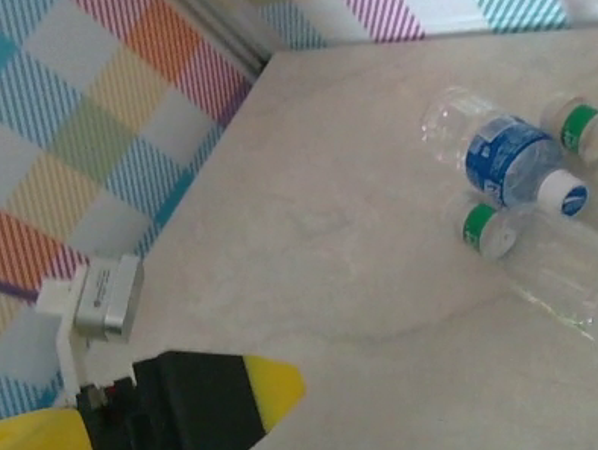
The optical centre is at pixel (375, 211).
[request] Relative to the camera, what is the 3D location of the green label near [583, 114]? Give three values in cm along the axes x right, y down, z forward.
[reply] (15.1, -7.0, 43.1)
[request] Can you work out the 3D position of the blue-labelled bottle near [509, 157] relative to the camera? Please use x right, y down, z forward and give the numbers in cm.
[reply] (9.7, -4.0, 43.3)
